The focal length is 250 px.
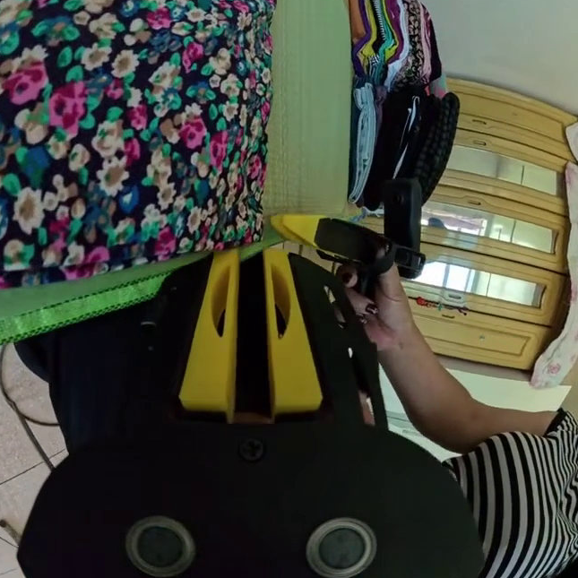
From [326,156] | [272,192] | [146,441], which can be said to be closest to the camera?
[146,441]

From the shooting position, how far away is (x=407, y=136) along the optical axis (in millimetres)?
606

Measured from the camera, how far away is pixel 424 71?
50.8cm

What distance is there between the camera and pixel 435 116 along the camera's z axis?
1.777 ft

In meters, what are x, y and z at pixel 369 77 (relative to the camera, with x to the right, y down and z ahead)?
(0.272, -0.626, 0.585)

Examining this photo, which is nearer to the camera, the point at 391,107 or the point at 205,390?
the point at 205,390

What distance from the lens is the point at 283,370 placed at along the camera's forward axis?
0.243 ft

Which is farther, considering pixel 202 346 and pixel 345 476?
pixel 202 346

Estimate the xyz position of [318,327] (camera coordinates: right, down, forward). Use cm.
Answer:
(1.0, 1.3, 8.7)

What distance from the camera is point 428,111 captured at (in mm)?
550

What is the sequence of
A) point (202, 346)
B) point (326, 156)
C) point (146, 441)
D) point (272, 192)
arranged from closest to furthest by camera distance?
1. point (146, 441)
2. point (202, 346)
3. point (272, 192)
4. point (326, 156)

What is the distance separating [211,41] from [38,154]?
0.119 m

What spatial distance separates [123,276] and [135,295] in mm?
15

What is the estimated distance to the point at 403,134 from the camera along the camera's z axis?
1.970 ft

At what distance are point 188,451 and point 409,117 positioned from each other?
0.814 m

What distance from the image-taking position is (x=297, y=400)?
68 mm

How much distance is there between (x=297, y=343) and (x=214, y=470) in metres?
0.046

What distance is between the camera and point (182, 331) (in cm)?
7.9

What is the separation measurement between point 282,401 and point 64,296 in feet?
0.362

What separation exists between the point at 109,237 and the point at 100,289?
0.122ft

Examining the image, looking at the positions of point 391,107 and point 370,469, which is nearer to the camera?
point 370,469

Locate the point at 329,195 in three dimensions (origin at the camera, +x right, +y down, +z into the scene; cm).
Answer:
(8.8, -19.2, 50.5)

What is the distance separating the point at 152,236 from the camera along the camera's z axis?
0.111m
